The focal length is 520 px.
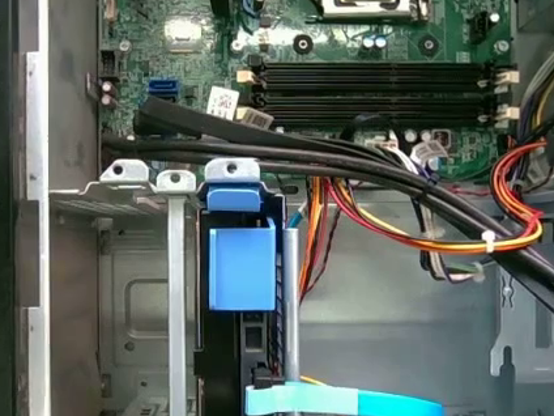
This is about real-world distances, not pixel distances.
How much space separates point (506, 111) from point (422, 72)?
5.1 centimetres

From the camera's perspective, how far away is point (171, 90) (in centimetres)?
30.1

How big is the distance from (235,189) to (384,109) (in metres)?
0.171

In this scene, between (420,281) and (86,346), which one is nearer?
(86,346)

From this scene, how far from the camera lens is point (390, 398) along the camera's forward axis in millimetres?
162

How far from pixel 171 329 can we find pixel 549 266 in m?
0.164

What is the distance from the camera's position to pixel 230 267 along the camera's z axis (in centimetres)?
16.2

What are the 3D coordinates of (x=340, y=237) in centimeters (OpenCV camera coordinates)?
(3.9, 1.9, 32.7)

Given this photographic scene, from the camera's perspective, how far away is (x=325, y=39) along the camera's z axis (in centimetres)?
31.6

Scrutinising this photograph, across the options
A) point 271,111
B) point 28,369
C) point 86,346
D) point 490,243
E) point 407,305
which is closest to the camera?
point 28,369

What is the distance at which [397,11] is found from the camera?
31.6cm

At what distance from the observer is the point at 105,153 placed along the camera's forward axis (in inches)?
11.57

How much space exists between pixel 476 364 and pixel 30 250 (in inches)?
11.11

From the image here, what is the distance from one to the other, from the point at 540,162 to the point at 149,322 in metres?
0.251

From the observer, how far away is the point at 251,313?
0.168 m

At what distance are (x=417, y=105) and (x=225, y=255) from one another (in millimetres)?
194

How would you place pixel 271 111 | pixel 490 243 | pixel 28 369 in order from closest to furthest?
pixel 28 369
pixel 490 243
pixel 271 111

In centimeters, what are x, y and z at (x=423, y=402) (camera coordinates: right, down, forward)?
(4.7, 6.3, 16.7)

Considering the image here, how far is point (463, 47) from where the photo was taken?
0.324 m

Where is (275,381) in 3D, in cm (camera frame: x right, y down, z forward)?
(-0.1, 5.7, 16.6)

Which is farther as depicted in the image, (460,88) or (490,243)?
(460,88)

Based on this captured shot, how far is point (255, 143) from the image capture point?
0.240 m
